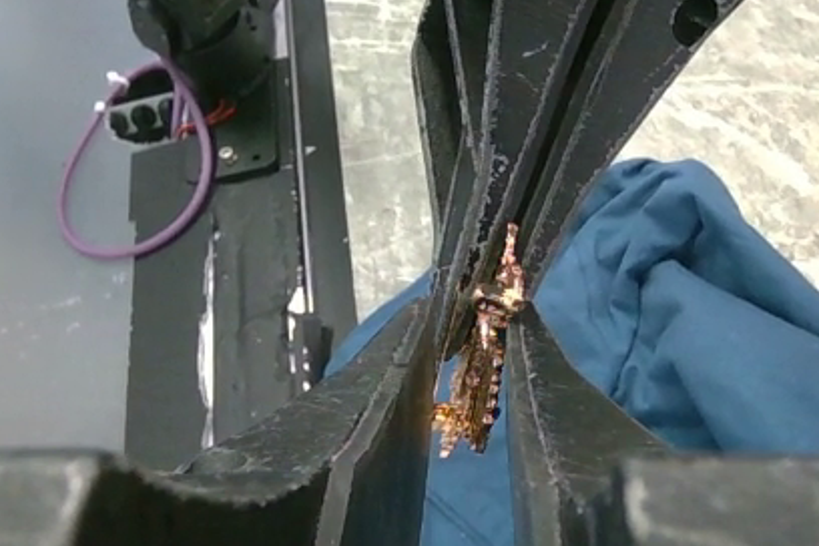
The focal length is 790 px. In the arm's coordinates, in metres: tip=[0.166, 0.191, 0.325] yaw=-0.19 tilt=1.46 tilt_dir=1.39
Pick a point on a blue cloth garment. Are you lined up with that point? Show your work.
Blue cloth garment: at (667, 300)
Where the gripper would land, going straight down: (468, 318)
Gap right in the picture ~ 0.069 m
Gap up in the picture ~ 0.140 m
Picture right, in the arm's axes = (cos(yaw), sin(yaw)) = (cos(-0.19), sin(-0.19)) = (0.982, -0.189)
Picture up, in the arm's axes = (-sin(yaw), cos(yaw)) = (0.189, 0.982)
Move = gap right * picture right + gap up * picture up = 0.069 * (0.982, -0.189) + 0.140 * (0.189, 0.982) = (0.094, 0.124) m
Goal = tip + move = (0.166, 0.191) + (0.094, 0.124) = (0.260, 0.315) m
Length of the move = sqrt(0.094**2 + 0.124**2) = 0.156 m
Lined up (within 0.02 m)? 0.156 >= 0.02, so no
